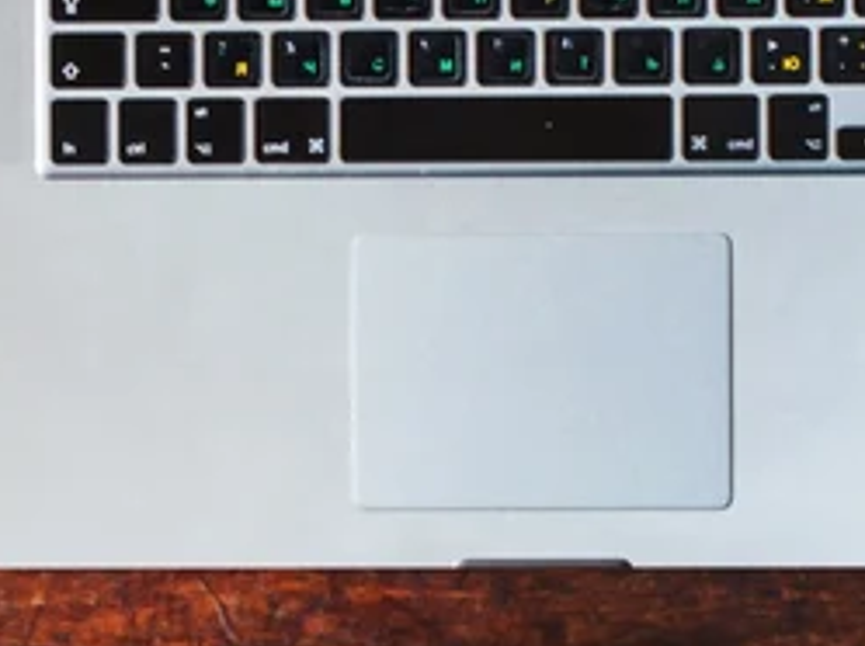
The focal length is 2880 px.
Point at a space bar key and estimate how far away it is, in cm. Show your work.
Location: (505, 130)
Edges: (342, 133), (672, 130)
Size in pixels = sqrt((672 - 342)^2 + (133 - 130)^2) = 330 px
True size ≈ 9.1 cm
Distance = focal length * true size / size in pixels = 2880 * 9.1 / 330 = 79.4 cm
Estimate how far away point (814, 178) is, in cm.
79.1
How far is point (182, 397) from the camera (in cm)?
80.1
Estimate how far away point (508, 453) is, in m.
0.800
